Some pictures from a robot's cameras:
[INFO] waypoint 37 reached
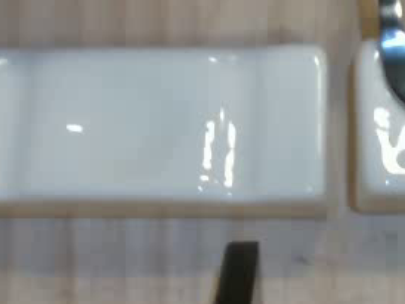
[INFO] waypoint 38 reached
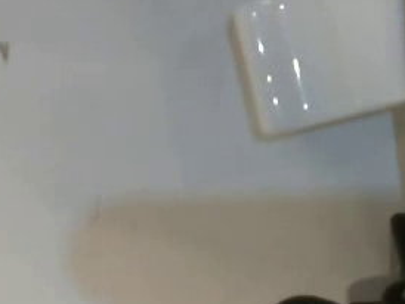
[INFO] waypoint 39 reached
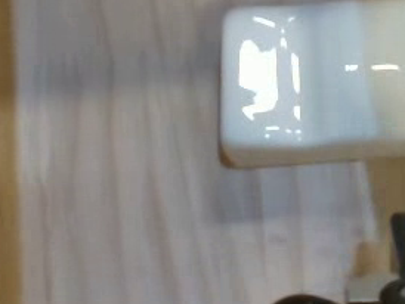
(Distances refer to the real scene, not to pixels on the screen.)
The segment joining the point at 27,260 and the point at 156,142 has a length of 50 mm.
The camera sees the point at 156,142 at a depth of 263 mm.
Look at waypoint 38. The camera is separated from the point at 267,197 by 211 mm.
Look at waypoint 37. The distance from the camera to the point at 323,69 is 225 mm.
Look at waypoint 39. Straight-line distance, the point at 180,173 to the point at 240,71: 37 mm.
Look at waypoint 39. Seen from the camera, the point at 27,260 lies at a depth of 266 mm.
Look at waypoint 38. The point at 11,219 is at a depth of 225 mm.
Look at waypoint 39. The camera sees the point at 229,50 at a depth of 244 mm.
